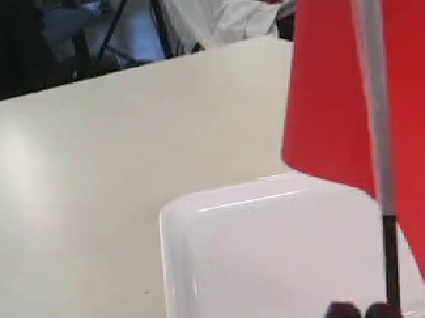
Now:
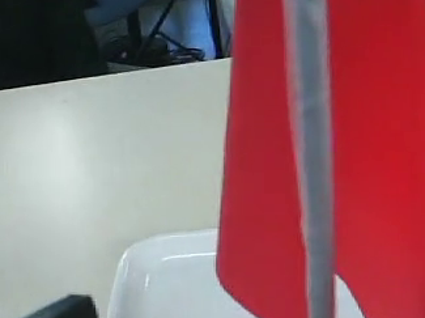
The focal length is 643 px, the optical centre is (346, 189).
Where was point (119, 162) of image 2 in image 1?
[131, 148]
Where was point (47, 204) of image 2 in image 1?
[78, 187]
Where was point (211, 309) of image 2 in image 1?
[247, 243]
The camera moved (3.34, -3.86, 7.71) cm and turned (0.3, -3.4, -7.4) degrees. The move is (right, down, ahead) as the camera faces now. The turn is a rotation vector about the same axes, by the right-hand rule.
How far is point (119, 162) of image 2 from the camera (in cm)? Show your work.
In image 1: (131, 148)
Lens distortion: small
With the camera's turn undone = (131, 148) rotated by (-0.3, 3.4, 7.4) degrees = (179, 128)
Disparity in x = 179 - 119 = 60 px
Pixels from centre = 179 - 346 = -167 px
Depth = (focal length × move right - pixels from centre × move ahead) / disparity = (643 × 3.34 - (-167) × 7.71) / 60 = (2147.62 - (-1287.57)) / 60 = 3435.19 / 60 = 57.3 cm
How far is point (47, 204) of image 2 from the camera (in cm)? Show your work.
In image 1: (78, 187)
Lens distortion: small
With the camera's turn undone = (78, 187) rotated by (-0.3, 3.4, 7.4) degrees = (124, 159)
Disparity in x = 124 - 47 = 77 px
Pixels from centre = 124 - 346 = -222 px
Depth = (focal length × move right - pixels from centre × move ahead) / disparity = (643 × 3.34 - (-222) × 7.71) / 77 = (2147.62 - (-1711.62)) / 77 = 3859.24 / 77 = 50.1 cm
